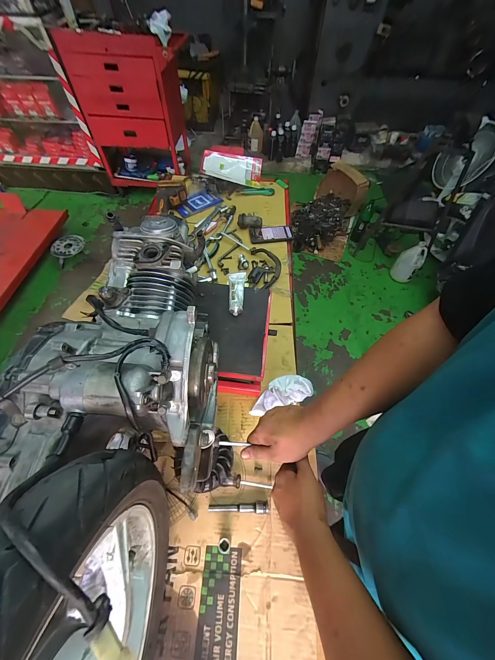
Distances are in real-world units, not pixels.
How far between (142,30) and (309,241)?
166.3 cm

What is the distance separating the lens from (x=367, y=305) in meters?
1.74

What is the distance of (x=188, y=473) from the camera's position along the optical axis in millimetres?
283

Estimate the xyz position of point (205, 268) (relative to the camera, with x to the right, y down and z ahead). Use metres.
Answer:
(-0.148, -0.220, 0.909)

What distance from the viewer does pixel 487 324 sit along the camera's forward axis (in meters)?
0.23

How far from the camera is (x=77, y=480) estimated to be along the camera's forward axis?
23.6cm

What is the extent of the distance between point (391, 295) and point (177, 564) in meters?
1.85

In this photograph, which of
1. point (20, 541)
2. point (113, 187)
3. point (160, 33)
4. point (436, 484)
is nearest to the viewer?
point (20, 541)

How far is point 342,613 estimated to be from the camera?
250mm

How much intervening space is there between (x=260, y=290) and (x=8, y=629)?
0.59m

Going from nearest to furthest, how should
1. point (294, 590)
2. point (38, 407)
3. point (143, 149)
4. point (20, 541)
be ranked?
point (20, 541), point (38, 407), point (294, 590), point (143, 149)

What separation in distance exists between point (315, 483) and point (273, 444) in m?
0.08

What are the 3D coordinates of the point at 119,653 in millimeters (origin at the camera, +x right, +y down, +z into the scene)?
(-86, 216, 176)

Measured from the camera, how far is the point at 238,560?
0.50 meters

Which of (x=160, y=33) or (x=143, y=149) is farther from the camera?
(x=143, y=149)

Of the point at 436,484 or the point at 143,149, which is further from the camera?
the point at 143,149

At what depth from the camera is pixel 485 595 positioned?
0.15 meters

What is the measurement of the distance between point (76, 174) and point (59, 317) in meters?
1.36

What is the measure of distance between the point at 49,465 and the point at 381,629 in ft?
1.12

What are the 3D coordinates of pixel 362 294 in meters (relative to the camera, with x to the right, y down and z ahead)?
(0.787, -0.247, 1.793)

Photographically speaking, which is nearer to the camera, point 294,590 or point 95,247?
point 294,590

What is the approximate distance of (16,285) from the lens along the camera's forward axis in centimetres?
160.2

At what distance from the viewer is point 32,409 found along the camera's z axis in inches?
11.28
